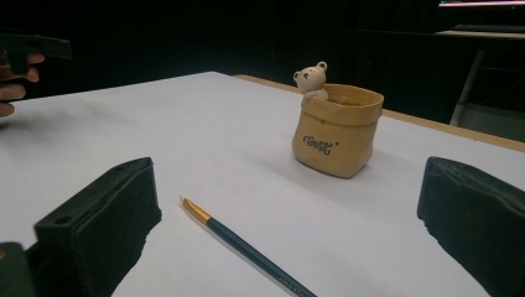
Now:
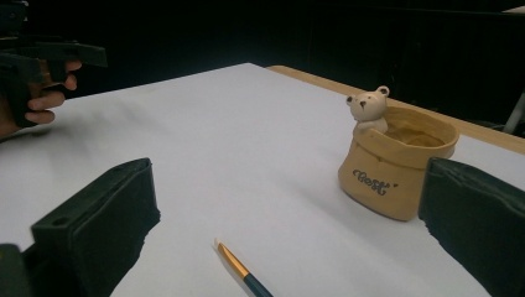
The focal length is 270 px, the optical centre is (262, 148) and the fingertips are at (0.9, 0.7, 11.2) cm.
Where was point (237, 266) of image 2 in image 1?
[200, 213]
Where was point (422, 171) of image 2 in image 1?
[358, 128]
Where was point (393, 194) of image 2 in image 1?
[336, 153]
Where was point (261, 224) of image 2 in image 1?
[224, 186]
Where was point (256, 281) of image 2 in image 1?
[219, 223]
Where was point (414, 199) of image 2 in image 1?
[353, 156]
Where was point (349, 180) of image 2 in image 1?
[301, 147]
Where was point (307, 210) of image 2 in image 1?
[265, 175]
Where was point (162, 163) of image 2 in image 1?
[130, 147]
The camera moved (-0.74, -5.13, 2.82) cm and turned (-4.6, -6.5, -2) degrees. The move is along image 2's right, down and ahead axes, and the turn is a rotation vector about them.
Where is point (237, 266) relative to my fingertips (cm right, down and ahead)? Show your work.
Match in image 1: (200, 213)
Lens distortion: small
Without the rotation = (200, 213) rotated by (4.6, 6.5, 2) degrees = (230, 188)
Shift in y = 188 - 266 = -78 px
Pixels from centre = 188 - 148 = 40 px
Depth = (focal length * move down - pixels from centre * move ahead) / shift = (270 * (-5.13) - 40 * 2.82) / (-78) = (-1385.1 - 112.8) / (-78) = -1497.9 / (-78) = 19.2 cm
Right of the camera = (x - centre x) * depth / focal length = (237 - 262) * 19.2 / 270 = -1.8 cm
Down from the camera = (y - centre y) * depth / focal length = (266 - 148) * 19.2 / 270 = 8.4 cm
From the fingertips = (right, down, depth) - fingertips = (-1.8, 8.4, 19.2) - (0.9, 0.7, 11.2) = (-2.7, 7.7, 8.0) cm
Would the fingertips close on that exact spot? no
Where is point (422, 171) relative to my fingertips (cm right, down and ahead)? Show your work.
Match in image 1: (358, 128)
Lens distortion: small
Without the rotation = (358, 128) rotated by (4.6, 6.5, 2) degrees = (396, 109)
Shift in y = 109 - 171 = -62 px
Pixels from centre = 109 - 148 = -39 px
Depth = (focal length * move down - pixels from centre * move ahead) / shift = (270 * (-5.13) - (-39) * 2.82) / (-62) = (-1385.1 - (-109.98)) / (-62) = -1275.12 / (-62) = 20.6 cm
Right of the camera ≈ 12.4 cm
Down from the camera ≈ 1.8 cm
From the fingertips = (right, down, depth) - fingertips = (12.4, 1.8, 20.6) - (0.9, 0.7, 11.2) = (11.5, 1.1, 9.4) cm
Would the fingertips close on that exact spot? no
